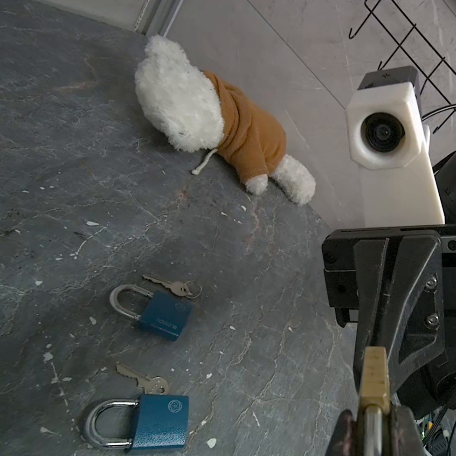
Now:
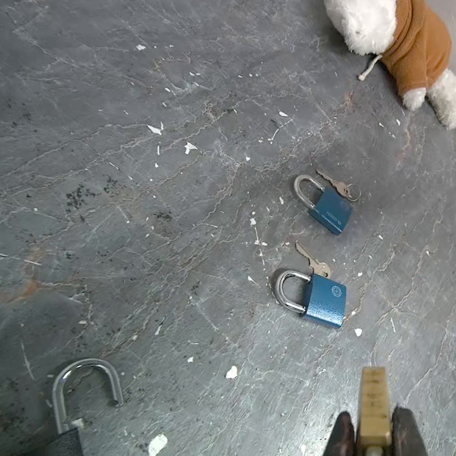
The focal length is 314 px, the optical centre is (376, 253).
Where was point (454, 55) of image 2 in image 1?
[291, 142]
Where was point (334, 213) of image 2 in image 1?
[166, 318]
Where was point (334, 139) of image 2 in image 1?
[165, 238]
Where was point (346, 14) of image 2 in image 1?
[164, 118]
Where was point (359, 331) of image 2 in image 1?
[212, 442]
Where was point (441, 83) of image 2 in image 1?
[283, 167]
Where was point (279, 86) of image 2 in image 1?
[85, 194]
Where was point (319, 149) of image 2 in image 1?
[145, 252]
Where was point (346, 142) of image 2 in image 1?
[181, 239]
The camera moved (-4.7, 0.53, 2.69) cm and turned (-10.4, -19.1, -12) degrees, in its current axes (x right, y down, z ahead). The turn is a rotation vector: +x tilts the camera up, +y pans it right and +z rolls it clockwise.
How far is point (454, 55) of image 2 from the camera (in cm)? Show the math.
In image 1: (291, 142)
Lens distortion: small, but non-square pixels can throw off triangulation
Estimated depth ≈ 62.7 cm
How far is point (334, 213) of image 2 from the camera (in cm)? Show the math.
In image 1: (166, 318)
Lens distortion: small
Without the rotation = (166, 318) rotated by (10.4, 19.1, 12) degrees = (293, 227)
Parallax in x = 293 - 334 = -41 px
Pixels from centre = 293 - 376 = -83 px
Depth = (focal length × move right - pixels from centre × move ahead) / parallax = (314 × (-4.7) - (-83) × 2.69) / (-41) = (-1475.8 - (-223.27)) / (-41) = -1252.53 / (-41) = 30.5 cm
